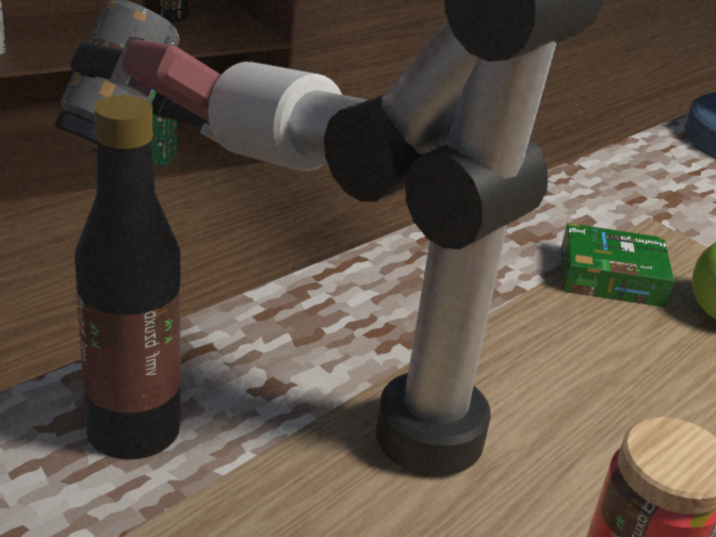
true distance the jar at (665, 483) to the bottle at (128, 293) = 307 mm
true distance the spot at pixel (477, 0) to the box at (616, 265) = 403 mm
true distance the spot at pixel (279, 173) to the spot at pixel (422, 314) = 1616 mm
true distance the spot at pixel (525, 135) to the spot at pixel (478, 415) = 206 mm
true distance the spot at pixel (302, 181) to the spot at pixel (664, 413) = 1517 mm
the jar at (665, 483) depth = 506 mm
